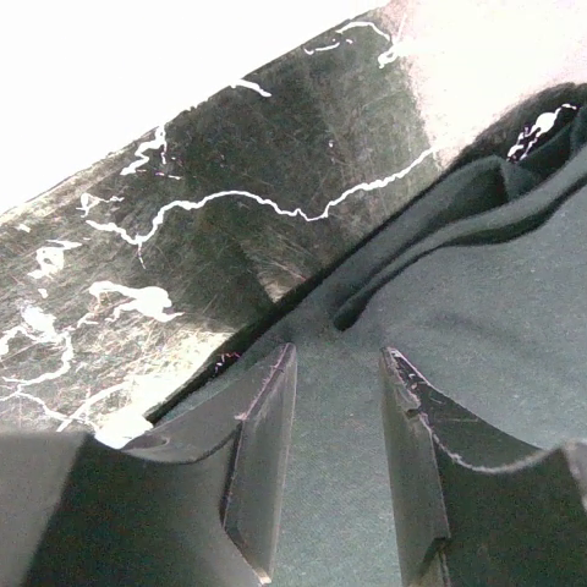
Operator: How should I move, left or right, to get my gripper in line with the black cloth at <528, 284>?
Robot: right
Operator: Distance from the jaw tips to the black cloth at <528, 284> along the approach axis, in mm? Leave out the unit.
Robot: 32
